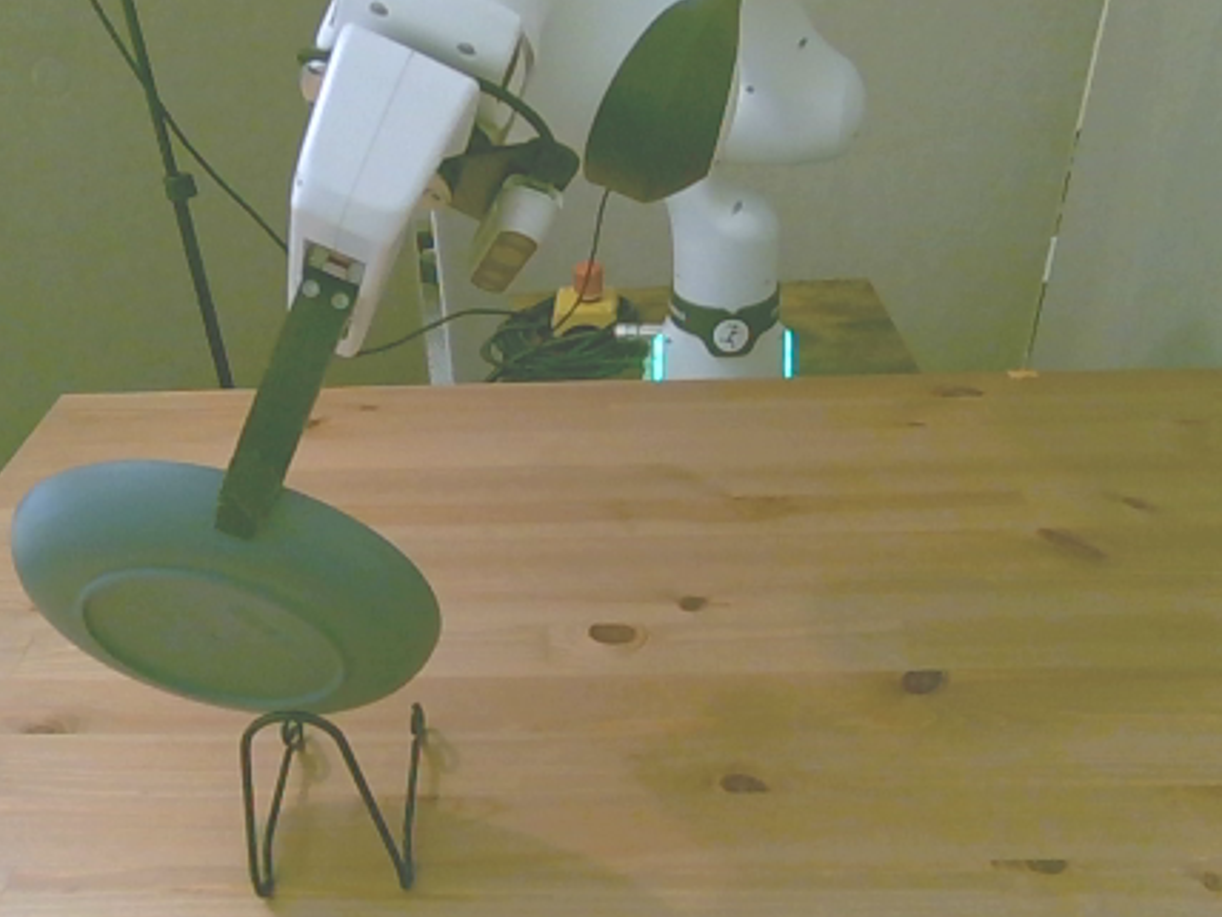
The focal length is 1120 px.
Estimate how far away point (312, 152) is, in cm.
35.2
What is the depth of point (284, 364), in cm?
42.4
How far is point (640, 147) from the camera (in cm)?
52.1
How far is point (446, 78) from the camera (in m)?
0.37
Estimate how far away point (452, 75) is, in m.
0.37
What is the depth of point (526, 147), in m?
0.55
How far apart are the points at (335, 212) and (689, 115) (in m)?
0.22
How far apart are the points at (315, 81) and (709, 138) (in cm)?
18.5
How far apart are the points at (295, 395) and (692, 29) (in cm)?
25.1
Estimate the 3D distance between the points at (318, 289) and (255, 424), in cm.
5.6
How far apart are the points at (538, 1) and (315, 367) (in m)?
0.18
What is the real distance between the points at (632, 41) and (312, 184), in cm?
22.0
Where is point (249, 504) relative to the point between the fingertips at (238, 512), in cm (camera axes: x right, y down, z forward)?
0.6, -0.4, -0.6
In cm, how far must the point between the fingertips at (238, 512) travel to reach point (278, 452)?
2.9
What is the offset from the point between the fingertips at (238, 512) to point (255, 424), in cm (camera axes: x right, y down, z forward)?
0.9, -3.4, -0.7
